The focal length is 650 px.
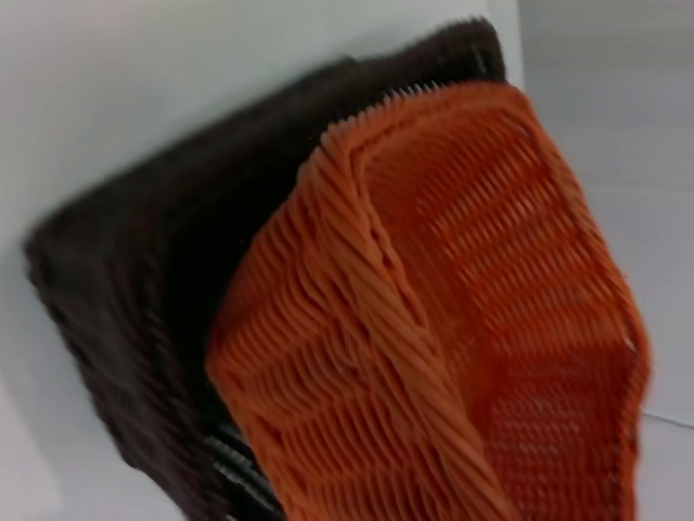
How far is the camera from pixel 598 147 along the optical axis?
0.875 m

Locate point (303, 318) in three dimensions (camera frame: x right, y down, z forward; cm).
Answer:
(-1.6, 1.7, 20.1)

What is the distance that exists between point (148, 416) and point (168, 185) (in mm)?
77

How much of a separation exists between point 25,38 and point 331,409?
18.6cm

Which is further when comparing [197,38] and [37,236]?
[197,38]

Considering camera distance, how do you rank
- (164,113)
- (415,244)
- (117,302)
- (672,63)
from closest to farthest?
(117,302) < (164,113) < (415,244) < (672,63)

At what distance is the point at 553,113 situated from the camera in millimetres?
901

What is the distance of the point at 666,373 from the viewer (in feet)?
2.099

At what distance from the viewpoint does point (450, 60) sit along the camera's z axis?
328 millimetres

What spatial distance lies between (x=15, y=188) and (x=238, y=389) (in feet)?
0.399

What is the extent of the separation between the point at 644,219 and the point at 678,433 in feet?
0.945

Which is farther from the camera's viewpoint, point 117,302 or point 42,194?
point 42,194

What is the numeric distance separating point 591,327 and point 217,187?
0.758 ft

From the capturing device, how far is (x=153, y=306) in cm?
20.5

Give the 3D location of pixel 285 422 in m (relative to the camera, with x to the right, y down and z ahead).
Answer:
(-0.023, 0.055, 0.225)

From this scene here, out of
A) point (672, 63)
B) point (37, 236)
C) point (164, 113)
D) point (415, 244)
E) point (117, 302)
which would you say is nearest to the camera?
point (117, 302)

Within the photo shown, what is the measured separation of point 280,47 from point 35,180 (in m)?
0.157

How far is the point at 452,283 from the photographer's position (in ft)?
1.250

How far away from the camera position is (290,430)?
225 mm

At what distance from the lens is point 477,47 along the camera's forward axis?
0.346m

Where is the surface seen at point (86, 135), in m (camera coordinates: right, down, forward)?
(-0.115, -0.054, 0.283)

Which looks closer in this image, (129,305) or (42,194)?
(129,305)

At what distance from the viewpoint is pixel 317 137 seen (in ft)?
0.839
